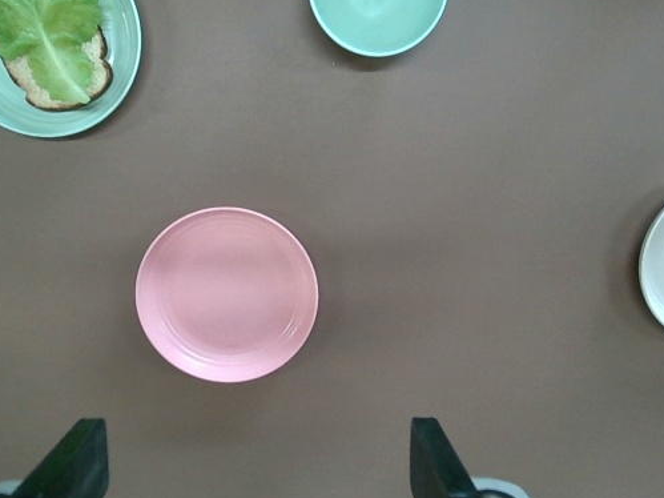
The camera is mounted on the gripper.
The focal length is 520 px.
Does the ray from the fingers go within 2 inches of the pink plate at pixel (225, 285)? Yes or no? No
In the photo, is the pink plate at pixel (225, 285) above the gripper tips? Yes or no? Yes.
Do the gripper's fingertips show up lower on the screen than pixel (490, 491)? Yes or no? No.
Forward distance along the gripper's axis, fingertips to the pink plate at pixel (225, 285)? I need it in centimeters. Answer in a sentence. The approach-axis offset between the TCP and the pink plate at pixel (225, 285) is 41.8 centimeters.
